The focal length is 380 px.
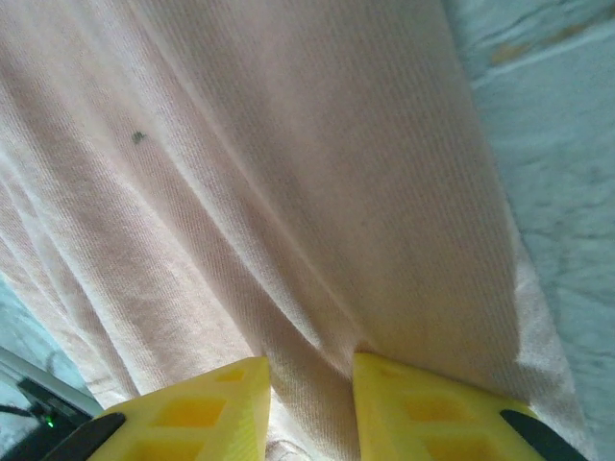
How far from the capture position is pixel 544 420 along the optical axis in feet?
0.233

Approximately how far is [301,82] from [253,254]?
0.130 feet

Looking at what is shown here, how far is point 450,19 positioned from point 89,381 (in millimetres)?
235

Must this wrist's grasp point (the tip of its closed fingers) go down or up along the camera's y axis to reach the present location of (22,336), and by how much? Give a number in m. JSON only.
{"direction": "down", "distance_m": 0.048}

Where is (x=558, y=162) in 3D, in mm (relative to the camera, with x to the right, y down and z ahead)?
(33, -9, 49)

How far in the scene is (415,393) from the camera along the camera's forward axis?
0.234 feet

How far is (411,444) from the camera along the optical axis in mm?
56

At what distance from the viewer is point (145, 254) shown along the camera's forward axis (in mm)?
121

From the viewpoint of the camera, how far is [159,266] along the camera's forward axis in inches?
4.75

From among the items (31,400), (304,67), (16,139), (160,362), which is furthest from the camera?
(31,400)

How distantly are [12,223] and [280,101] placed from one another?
0.505ft

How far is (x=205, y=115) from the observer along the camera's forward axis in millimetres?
75

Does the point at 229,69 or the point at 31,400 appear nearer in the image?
the point at 229,69

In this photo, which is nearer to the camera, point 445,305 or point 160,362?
point 445,305

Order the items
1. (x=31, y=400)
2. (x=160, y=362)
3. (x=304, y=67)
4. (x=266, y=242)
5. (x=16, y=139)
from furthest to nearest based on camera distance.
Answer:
(x=31, y=400)
(x=160, y=362)
(x=16, y=139)
(x=266, y=242)
(x=304, y=67)

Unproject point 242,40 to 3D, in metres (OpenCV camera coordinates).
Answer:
(-0.011, -0.032, 0.063)

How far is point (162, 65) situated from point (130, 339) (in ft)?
0.347

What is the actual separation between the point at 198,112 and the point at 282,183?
0.024 m

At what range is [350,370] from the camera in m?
0.090

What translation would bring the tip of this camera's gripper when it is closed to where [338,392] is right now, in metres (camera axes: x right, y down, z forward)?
(0.006, 0.005, 0.000)

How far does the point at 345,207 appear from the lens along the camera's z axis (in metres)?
0.069

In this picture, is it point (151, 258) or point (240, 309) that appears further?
point (151, 258)

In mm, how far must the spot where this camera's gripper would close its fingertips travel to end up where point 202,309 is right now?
44

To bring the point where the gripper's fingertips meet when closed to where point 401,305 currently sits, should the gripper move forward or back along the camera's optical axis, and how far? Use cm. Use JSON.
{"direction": "back", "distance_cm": 2.2}

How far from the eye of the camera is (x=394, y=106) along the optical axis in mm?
57

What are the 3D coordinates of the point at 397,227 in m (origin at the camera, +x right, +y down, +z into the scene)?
(0.015, -0.001, 0.065)
